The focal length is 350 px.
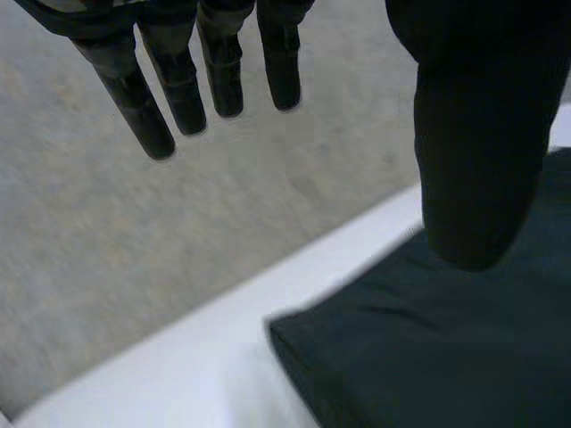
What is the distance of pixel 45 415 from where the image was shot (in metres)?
0.509

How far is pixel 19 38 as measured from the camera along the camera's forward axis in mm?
496

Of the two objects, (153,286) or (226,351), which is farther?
(153,286)

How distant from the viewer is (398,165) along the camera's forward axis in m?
0.706

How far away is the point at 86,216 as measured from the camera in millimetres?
549

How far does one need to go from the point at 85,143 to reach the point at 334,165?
0.421 meters

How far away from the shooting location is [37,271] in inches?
21.21

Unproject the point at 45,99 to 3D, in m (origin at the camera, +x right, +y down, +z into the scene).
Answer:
(-0.357, -0.174, 0.513)

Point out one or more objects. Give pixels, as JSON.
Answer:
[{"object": "shorts", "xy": [428, 348]}]

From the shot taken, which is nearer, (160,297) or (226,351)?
(226,351)

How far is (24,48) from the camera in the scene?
1.636 feet

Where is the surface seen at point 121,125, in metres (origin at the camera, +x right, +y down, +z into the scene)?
(-0.259, -0.145, 0.548)

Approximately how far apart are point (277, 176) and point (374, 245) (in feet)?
0.690

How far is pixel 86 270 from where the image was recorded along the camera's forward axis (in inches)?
22.03

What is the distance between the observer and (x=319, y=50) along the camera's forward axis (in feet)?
2.058

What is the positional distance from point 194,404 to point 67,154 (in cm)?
40.8

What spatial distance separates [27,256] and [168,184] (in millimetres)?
237
